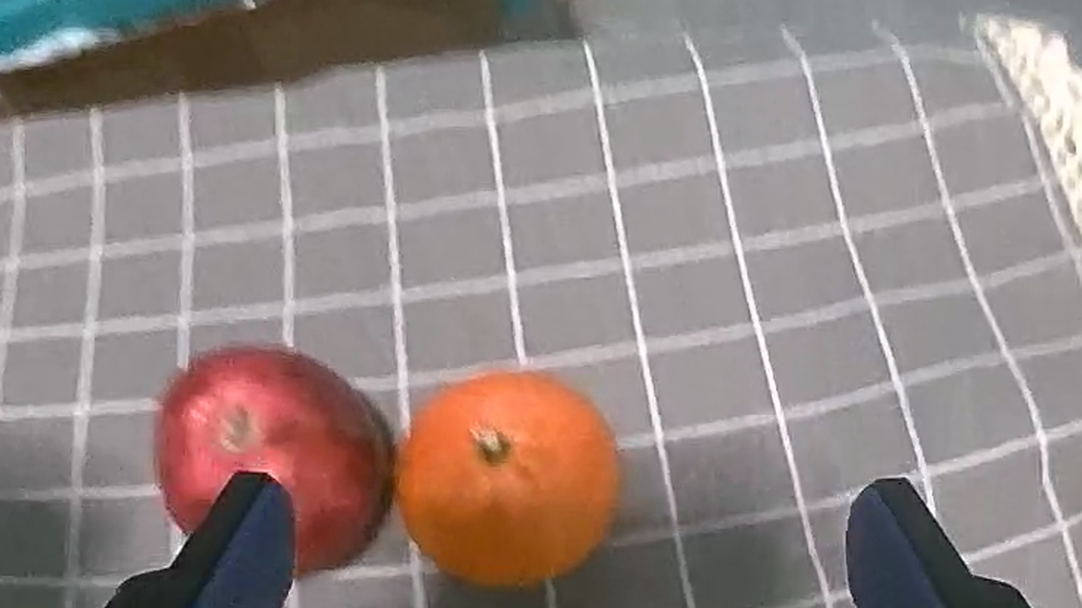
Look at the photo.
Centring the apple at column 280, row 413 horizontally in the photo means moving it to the right.
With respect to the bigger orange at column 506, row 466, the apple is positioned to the left in the frame.
